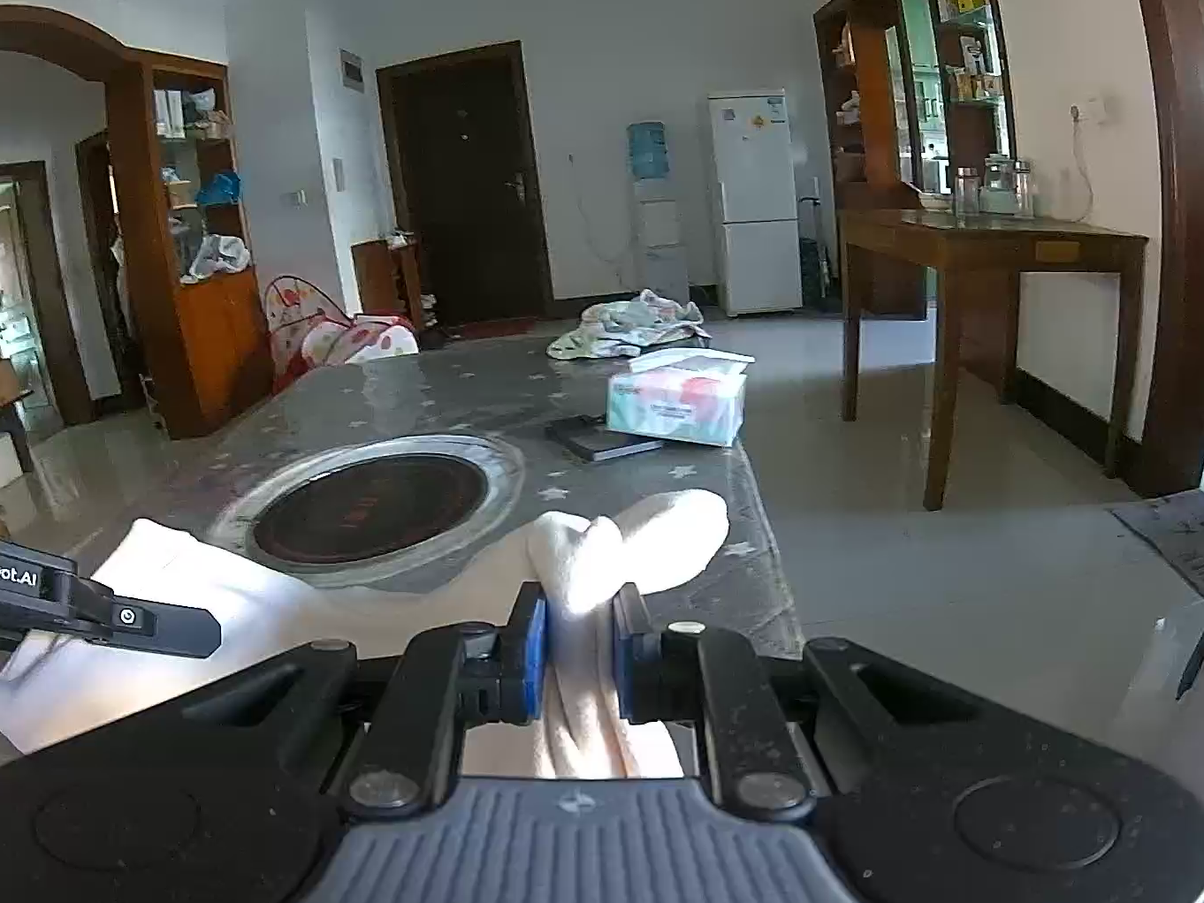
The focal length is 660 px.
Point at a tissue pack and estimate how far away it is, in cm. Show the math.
Pixel: (682, 396)
Edge pixels: (608, 383), (743, 401)
Size in pixels = √((743 − 608)² + (401 − 383)²) = 136 px
Actual size ≈ 12.5 cm
Depth = focal length × actual size / size in pixels = 660 × 12.5 / 136 = 60.7 cm
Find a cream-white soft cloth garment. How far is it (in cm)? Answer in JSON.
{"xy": [57, 686], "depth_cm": 15.7}
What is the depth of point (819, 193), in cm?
389.7
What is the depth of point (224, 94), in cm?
317.6
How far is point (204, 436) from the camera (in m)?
3.172
